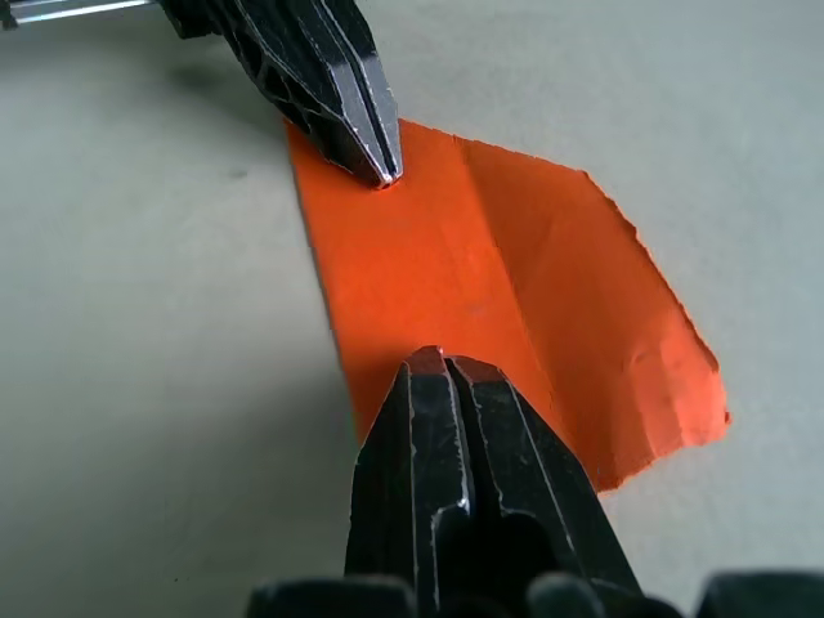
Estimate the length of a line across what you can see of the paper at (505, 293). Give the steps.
True size ≈ 8.0 cm
Edges: (336, 336), (650, 258)
Size in the image = sqrt((650 - 336)^2 + (336 - 258)^2) = 324 px
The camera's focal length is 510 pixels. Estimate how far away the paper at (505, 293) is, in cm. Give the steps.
Distance from the camera = focal length * true size / size in the image = 510 * 8.0 / 324 = 12.6 cm
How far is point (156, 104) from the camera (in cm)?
14.6
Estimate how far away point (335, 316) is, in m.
0.12
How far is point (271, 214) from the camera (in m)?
0.13
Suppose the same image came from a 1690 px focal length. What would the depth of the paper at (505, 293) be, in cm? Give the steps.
Distance from the camera = focal length * true size / size in the image = 1690 * 8.0 / 324 = 41.7 cm
